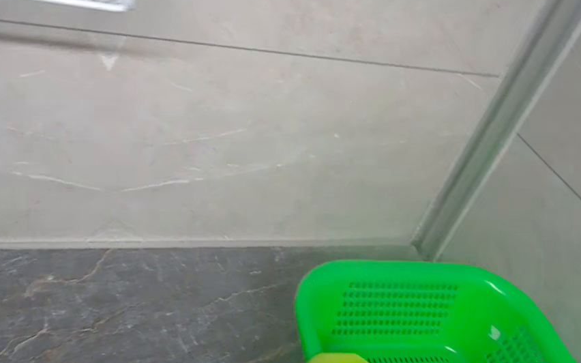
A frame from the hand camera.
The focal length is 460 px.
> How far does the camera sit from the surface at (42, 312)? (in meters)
0.441 meters.
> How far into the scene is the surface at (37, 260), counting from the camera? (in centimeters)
48.7 centimeters.
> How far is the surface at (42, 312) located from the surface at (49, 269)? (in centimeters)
5.5 centimeters.
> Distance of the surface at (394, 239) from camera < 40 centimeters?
No.
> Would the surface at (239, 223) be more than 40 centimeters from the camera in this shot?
Yes.
